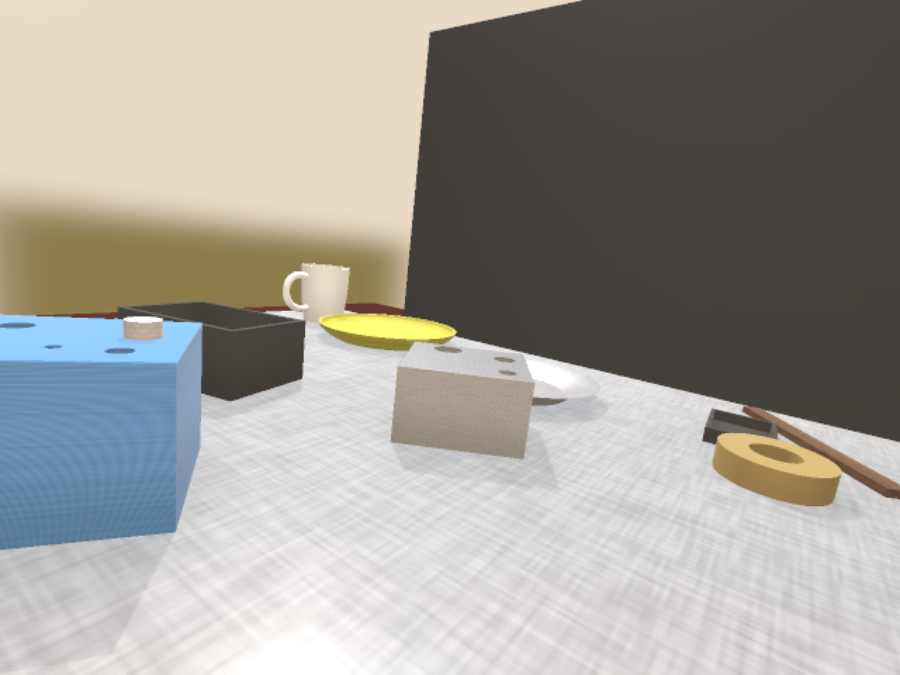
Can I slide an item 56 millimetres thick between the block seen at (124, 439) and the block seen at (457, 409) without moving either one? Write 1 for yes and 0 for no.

1

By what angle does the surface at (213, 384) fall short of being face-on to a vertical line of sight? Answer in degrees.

90°

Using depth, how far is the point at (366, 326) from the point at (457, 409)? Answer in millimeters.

423 millimetres

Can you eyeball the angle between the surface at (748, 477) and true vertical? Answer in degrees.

0°

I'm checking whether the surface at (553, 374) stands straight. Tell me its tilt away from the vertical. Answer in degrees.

67°

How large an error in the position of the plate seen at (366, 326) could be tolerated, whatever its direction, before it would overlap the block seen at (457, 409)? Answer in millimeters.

172 millimetres

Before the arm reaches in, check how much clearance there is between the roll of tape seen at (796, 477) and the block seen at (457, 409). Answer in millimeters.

136 millimetres

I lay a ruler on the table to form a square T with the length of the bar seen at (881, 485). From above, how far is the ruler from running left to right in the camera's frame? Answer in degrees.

2°

